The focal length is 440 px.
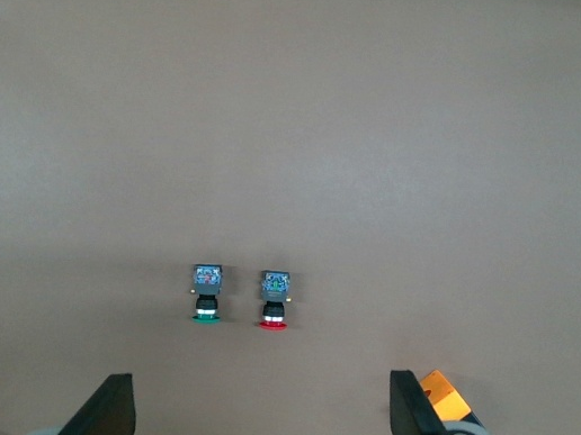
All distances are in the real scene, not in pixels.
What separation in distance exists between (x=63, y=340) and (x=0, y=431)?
0.160 meters

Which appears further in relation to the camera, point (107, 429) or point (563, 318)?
point (563, 318)

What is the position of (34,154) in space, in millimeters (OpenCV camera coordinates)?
(-363, -90, 614)

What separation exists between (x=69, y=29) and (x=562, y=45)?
68.9 centimetres

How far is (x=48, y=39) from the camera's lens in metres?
0.614

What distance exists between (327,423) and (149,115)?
0.499 m

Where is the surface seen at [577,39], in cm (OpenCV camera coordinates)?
(39.5, -24.5, 59.6)

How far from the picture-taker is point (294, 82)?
60.5 cm

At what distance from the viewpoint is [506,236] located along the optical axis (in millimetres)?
598

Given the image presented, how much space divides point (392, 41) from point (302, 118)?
16.4 cm

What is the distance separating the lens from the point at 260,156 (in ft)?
1.991

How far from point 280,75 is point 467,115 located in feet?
0.866

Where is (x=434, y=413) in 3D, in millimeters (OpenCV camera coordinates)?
(40, 54, 120)

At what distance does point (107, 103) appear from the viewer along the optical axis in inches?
24.10

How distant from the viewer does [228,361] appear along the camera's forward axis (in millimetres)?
609

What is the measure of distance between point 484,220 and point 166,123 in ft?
1.519

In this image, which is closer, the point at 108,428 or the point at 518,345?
the point at 108,428

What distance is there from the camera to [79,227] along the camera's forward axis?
0.613 metres

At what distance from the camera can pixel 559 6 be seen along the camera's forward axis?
59.6 centimetres

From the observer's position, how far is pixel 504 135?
598mm
